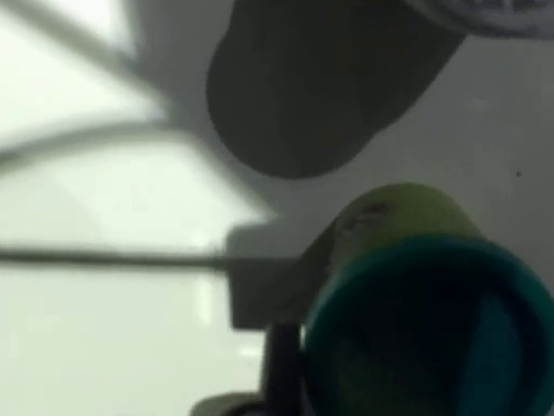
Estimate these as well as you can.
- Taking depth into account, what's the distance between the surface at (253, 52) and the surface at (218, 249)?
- Close to 5.0 centimetres.
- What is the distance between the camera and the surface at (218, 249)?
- I'd estimate 20.0 centimetres.
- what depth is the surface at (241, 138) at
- Depth: 18.9 centimetres.
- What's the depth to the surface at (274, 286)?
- Depth: 20.3 centimetres.
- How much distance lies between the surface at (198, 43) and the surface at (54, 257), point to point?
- That's roughly 6.6 centimetres.
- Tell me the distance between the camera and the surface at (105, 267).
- The surface at (105, 267) sits about 20.2 centimetres away.
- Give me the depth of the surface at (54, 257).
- Roughly 20.2 centimetres.
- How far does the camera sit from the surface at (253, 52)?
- I'd say 18.2 centimetres.
